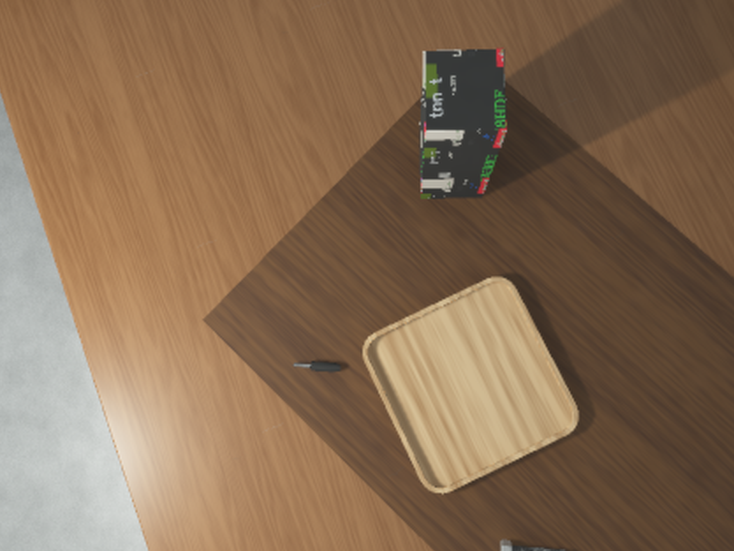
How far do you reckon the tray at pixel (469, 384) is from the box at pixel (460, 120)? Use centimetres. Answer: 29.7 cm
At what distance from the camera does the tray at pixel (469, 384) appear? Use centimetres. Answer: 83.1 cm
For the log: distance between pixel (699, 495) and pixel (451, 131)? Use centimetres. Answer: 44.9 cm
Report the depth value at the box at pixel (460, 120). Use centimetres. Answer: 65.0 cm
